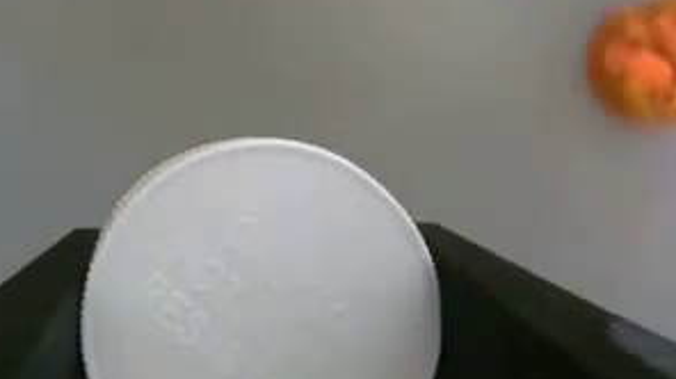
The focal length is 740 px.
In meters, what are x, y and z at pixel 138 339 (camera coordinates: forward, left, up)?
(0.089, 0.024, -0.018)

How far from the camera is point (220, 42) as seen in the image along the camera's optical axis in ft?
0.659

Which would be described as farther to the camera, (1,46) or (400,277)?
(1,46)

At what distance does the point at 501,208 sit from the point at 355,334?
14.0 cm

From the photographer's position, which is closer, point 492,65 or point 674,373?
point 674,373

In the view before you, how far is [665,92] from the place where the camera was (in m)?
0.222

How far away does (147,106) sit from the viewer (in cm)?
19.5

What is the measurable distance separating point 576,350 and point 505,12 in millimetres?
168

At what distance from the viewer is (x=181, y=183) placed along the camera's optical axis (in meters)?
0.092

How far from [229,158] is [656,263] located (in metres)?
0.188

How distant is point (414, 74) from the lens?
0.219 m

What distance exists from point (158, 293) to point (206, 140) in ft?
0.373

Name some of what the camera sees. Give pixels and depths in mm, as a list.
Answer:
- white cap (261, 323): 94 mm

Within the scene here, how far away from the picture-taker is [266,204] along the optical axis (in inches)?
3.74

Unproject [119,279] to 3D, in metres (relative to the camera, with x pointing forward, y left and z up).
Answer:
(0.089, 0.027, -0.011)

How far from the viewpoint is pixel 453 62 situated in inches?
8.78

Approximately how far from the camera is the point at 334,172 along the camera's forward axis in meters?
0.098

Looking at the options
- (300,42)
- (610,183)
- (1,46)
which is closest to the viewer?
(1,46)
